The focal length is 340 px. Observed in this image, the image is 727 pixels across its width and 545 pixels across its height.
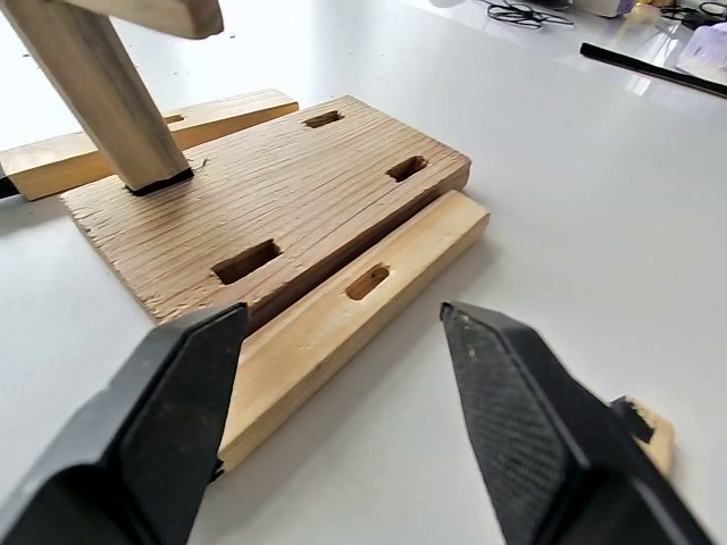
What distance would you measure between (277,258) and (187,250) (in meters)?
0.042

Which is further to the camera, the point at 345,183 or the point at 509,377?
the point at 345,183

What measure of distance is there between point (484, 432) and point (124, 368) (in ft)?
0.239

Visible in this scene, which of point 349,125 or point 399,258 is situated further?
point 349,125

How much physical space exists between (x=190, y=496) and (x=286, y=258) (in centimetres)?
11.1

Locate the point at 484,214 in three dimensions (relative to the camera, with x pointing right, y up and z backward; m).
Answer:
(0.074, 0.045, -0.201)

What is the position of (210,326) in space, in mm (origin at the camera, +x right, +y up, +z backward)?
(-33, -8, -77)

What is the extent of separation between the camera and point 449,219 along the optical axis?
19.7 cm

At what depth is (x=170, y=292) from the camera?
14.7 centimetres

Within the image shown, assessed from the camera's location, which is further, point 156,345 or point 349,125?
point 349,125

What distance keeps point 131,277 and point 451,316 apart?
136 mm

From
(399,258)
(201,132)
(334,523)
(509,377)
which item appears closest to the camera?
(509,377)

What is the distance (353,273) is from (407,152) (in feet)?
0.360

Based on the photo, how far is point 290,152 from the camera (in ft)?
0.720

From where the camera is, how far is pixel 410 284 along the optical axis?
0.168m

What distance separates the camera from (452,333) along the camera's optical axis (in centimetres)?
9.6

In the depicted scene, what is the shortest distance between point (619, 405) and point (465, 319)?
105mm

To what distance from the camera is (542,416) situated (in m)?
0.055

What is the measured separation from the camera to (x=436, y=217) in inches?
7.79

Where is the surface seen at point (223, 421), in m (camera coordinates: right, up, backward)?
(-0.032, -0.031, -0.083)

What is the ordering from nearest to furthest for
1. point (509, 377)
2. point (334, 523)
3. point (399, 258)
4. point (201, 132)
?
point (509, 377) < point (334, 523) < point (399, 258) < point (201, 132)

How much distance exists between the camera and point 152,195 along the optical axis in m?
0.184

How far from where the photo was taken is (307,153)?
0.722ft
